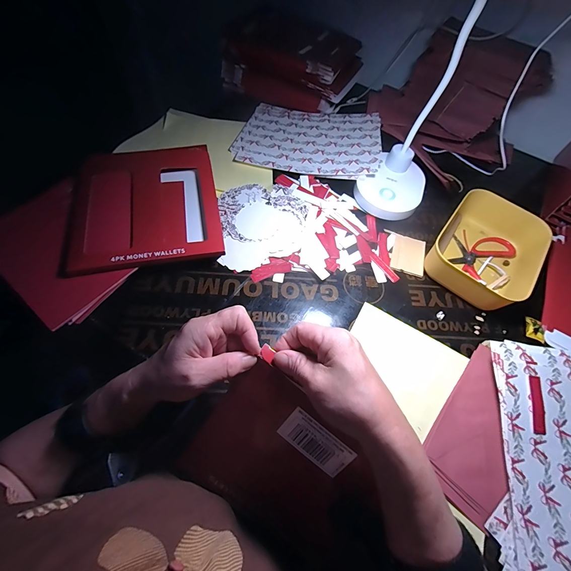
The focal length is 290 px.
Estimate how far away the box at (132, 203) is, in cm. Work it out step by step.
Edges: (67, 230), (222, 230)
True span ≈ 22.6 cm
Apparent span = 222 − 67 = 155 px
Depth = focal length × true span ÷ apparent span = 290 × 22.6 ÷ 155 = 42.3 cm
